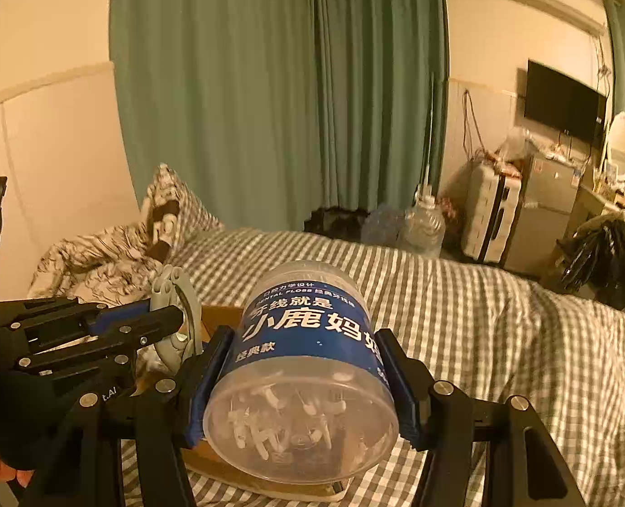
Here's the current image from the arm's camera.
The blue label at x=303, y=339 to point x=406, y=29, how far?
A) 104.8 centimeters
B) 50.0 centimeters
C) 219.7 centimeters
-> C
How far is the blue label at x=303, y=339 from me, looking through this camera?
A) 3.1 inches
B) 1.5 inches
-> A
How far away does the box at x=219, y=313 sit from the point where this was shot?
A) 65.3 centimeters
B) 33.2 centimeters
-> B
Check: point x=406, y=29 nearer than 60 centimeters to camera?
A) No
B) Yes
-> A
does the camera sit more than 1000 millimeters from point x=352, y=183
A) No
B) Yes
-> B
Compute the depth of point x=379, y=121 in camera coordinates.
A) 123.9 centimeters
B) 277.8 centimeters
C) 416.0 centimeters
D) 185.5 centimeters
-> D
